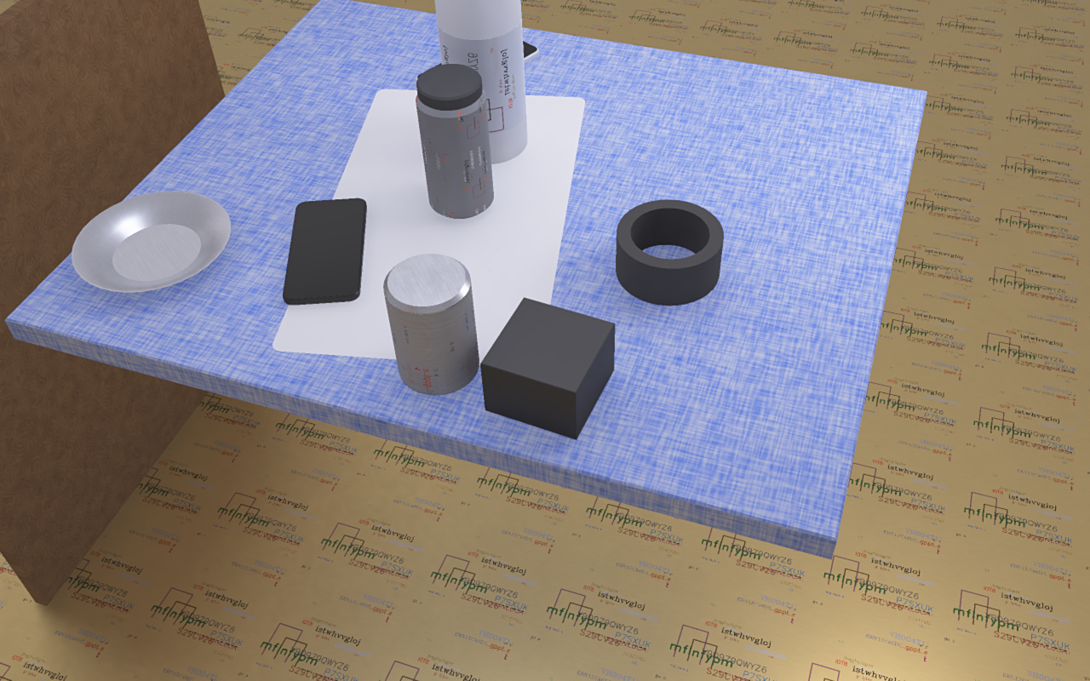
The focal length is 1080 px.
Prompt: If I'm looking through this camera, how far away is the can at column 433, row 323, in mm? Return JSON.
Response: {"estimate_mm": 900}

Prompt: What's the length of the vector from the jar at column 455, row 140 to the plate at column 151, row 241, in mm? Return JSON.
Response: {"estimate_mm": 340}

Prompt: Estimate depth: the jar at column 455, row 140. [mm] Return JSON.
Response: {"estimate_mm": 1063}

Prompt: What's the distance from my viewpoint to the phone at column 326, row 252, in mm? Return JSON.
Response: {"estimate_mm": 1097}

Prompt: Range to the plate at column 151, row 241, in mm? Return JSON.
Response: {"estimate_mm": 1125}

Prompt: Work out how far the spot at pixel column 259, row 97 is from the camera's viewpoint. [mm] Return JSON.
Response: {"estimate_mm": 1315}

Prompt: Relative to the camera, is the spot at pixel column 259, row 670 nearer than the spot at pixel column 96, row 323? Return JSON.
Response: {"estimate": false}

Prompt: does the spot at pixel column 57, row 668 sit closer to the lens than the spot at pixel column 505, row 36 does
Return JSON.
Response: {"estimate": false}

